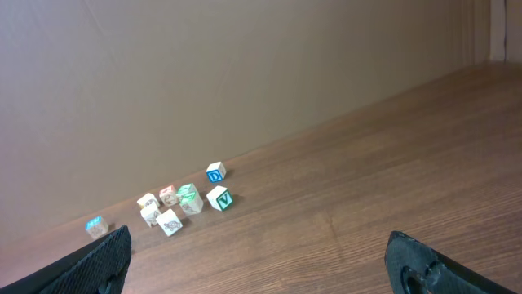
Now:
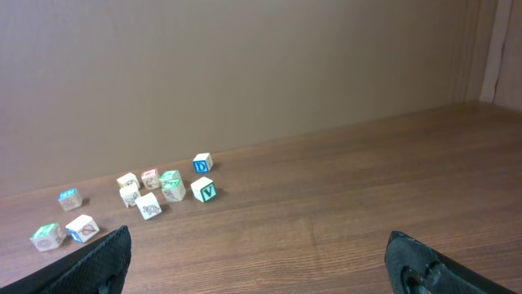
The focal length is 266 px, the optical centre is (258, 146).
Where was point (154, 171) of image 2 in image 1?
[170, 187]
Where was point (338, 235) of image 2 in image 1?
[358, 223]
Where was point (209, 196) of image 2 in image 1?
[226, 204]
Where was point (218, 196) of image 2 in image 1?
[235, 202]
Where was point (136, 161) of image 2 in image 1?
[153, 180]
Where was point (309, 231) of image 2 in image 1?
[328, 224]
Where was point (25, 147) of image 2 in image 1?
[49, 184]
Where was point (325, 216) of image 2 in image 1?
[342, 206]
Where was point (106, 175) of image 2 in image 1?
[127, 199]
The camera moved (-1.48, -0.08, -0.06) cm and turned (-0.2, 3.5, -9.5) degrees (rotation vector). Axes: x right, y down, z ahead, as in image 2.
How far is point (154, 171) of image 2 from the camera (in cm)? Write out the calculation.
Same point in image 1: (170, 187)
Lens distortion: small
Without the rotation = (170, 187) rotated by (0.2, -3.5, 9.5) degrees = (146, 170)
Parallax in x = 146 - 154 = -8 px, too small to triangulate
Depth ≈ 53.8 cm
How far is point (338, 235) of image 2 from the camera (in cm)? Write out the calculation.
Same point in image 1: (358, 223)
Lens distortion: small
Without the rotation = (358, 223) rotated by (0.2, -3.5, 9.5) degrees = (326, 234)
Parallax in x = 326 - 338 = -12 px
Pixels from centre = 326 - 258 = 68 px
Depth = (focal length · move right - pixels from centre · move ahead) / parallax = (266 · (-1.48) - 68 · (-0.06)) / (-12) = (-393.68 - (-4.08)) / (-12) = -389.6 / (-12) = 32.5 cm
